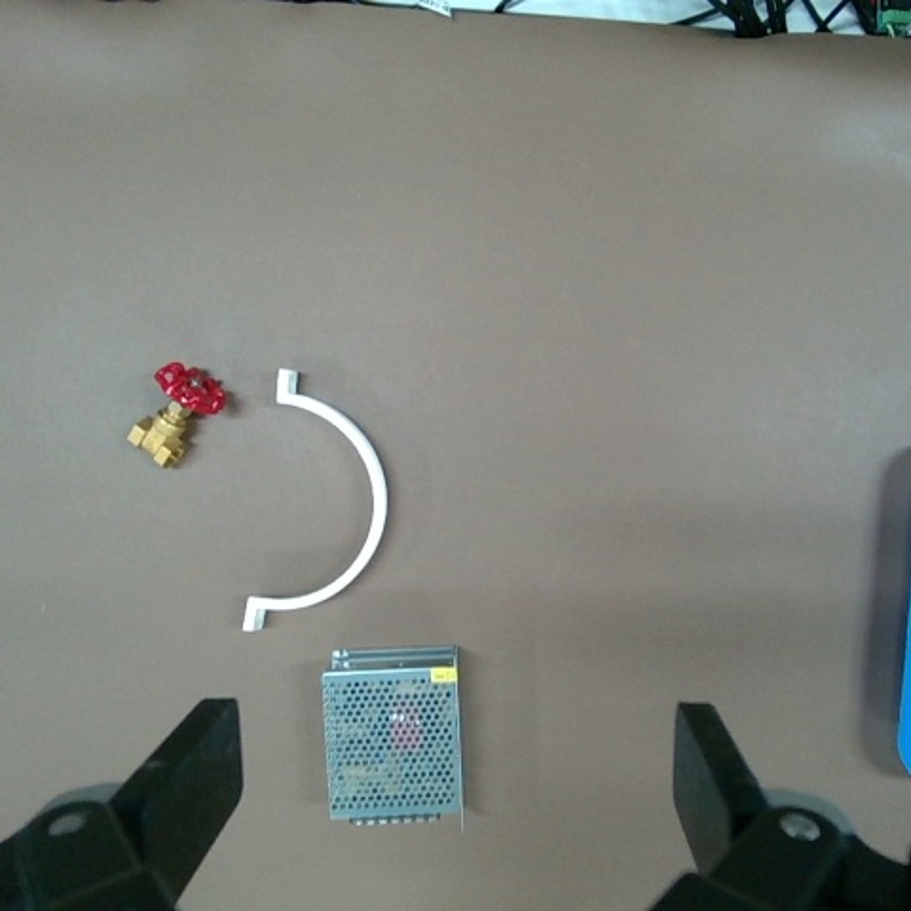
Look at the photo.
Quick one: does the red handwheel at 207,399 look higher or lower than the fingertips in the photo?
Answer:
Higher.
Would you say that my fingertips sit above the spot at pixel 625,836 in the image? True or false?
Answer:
True.
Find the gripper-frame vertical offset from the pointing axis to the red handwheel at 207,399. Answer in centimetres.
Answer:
Up 7.6 cm.
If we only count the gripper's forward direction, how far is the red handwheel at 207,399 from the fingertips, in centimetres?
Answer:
37.7 cm.
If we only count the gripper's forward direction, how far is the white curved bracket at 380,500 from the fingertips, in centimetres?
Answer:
38.5 cm.
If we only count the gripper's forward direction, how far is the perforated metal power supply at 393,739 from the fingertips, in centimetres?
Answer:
36.0 cm.
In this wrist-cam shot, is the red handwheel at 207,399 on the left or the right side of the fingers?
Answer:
Left.
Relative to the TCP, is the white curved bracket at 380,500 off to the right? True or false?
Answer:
False.
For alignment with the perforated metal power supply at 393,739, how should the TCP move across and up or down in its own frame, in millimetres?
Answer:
Left 71 mm and down 172 mm.
